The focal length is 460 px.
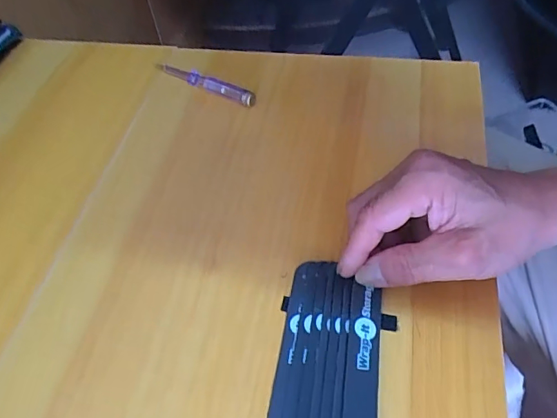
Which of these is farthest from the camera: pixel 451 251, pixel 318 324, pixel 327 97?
pixel 327 97

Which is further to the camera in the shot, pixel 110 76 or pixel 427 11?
pixel 427 11

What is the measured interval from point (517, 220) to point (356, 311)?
0.104 metres

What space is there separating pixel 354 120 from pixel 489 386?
29.7 centimetres

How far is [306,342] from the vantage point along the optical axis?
273 millimetres

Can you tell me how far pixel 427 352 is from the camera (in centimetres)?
26.7

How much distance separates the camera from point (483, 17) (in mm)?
1358

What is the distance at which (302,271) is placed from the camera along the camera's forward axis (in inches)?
11.85

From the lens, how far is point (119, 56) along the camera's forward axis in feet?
1.651

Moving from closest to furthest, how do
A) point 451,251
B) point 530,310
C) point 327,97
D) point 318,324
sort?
1. point 451,251
2. point 318,324
3. point 530,310
4. point 327,97

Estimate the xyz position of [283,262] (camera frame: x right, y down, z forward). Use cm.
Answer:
(0.3, 3.7, 31.2)

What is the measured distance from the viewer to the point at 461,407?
251mm

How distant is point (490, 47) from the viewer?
1308 millimetres

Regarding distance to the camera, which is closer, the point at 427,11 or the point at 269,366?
the point at 269,366

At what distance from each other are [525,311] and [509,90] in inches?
28.83

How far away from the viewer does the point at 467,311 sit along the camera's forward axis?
27.7 cm

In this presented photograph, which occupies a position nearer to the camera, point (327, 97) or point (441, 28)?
point (327, 97)

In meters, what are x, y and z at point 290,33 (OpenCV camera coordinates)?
(0.034, -0.496, 1.287)

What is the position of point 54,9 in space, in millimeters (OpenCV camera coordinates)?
(-371, -330, 756)

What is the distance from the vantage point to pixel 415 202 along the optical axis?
25.0 cm

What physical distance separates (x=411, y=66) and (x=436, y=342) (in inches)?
10.63

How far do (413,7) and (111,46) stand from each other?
3.414 ft

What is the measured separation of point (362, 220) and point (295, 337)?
0.082 m
